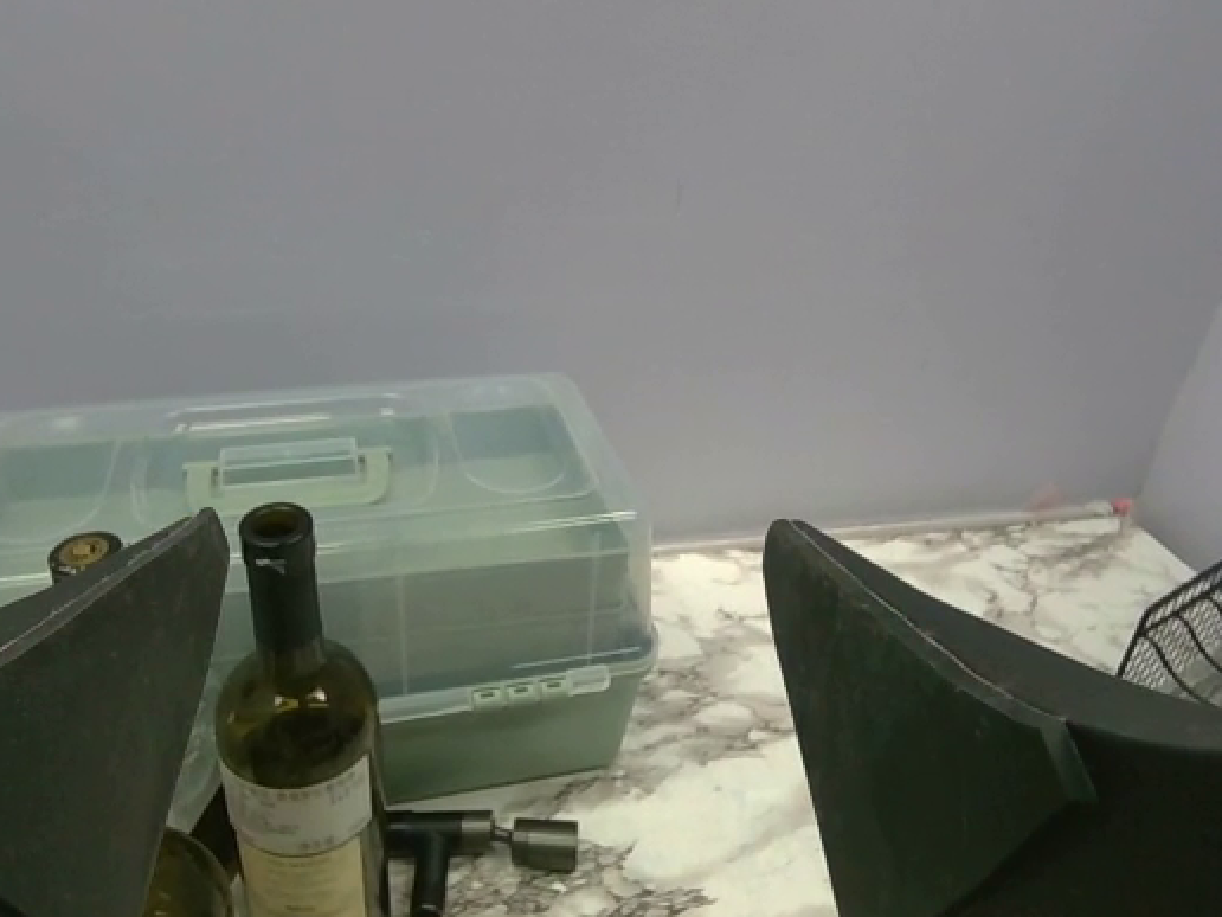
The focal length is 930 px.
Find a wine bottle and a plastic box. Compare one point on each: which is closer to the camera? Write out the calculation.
Wine bottle: at (299, 721), depth ≈ 39.8 cm
Plastic box: at (484, 529), depth ≈ 51.2 cm
Compare the depths: 39.8 < 51.2
Answer: wine bottle
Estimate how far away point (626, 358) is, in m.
0.752
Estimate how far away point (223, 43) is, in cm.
58.3
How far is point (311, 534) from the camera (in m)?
0.370
